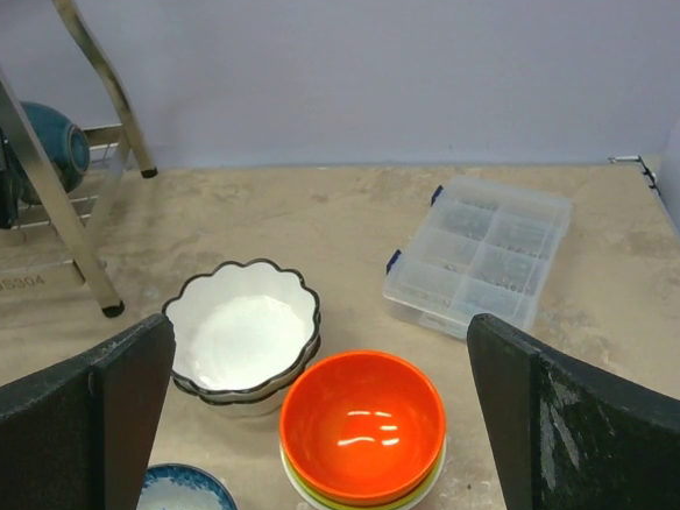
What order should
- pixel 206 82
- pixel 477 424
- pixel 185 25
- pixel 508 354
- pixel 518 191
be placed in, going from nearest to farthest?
1. pixel 508 354
2. pixel 477 424
3. pixel 518 191
4. pixel 185 25
5. pixel 206 82

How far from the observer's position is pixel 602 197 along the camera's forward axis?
0.614 meters

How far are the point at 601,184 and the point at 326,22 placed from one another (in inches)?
15.29

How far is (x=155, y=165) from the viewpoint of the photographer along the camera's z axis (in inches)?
28.40

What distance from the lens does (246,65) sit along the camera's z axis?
0.654 m

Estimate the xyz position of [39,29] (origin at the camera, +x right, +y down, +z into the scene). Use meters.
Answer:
(-0.390, -0.292, 0.648)

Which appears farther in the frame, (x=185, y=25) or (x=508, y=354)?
(x=185, y=25)

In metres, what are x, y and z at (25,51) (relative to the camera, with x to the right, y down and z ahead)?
(-0.422, -0.272, 0.668)

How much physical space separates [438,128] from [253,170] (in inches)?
10.21

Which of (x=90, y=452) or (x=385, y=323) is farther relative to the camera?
(x=385, y=323)

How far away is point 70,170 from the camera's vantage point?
59.2cm

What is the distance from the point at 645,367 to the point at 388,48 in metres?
0.445

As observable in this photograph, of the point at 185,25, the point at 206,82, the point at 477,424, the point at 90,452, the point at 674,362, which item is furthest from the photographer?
the point at 206,82

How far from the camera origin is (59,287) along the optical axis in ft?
1.581

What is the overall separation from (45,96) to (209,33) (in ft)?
0.893

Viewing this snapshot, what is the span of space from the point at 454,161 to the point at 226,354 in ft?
1.423

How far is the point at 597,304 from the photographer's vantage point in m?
0.496

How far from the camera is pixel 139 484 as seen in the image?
120 millimetres

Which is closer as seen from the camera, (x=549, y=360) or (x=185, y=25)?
(x=549, y=360)

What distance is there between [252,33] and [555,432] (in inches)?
24.79

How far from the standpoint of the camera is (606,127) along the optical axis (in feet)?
2.172

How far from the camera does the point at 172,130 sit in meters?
0.728

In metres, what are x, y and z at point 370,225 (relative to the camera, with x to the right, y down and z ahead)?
(0.036, -0.035, 0.608)
